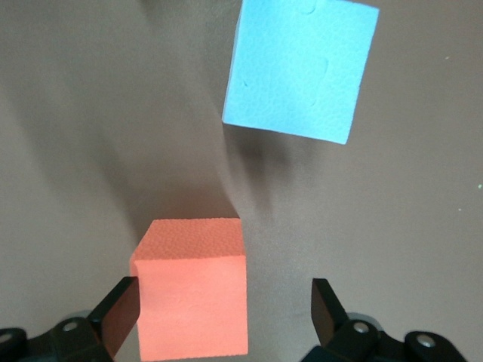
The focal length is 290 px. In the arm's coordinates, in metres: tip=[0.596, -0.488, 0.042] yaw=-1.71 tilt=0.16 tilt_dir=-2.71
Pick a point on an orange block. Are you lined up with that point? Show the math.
Orange block: at (193, 295)
Going straight down, the gripper lands at: (225, 294)
Offset right in the picture ~ -0.016 m
Offset up in the picture ~ 0.009 m
Picture right, in the arm's axes = (cos(yaw), sin(yaw)) = (cos(-1.71), sin(-1.71)) = (-0.139, -0.990)
Picture up, in the arm's axes = (-sin(yaw), cos(yaw)) = (0.990, -0.139)
Move = offset right * picture right + offset up * picture up = -0.016 * (-0.139, -0.990) + 0.009 * (0.990, -0.139) = (0.011, 0.015) m
New position = tip + move = (0.596, -0.488) + (0.011, 0.015) = (0.607, -0.473) m
Length of the move = sqrt(0.011**2 + 0.015**2) = 0.019 m
Lined up (within 0.02 m)? 0.019 < 0.02, so yes
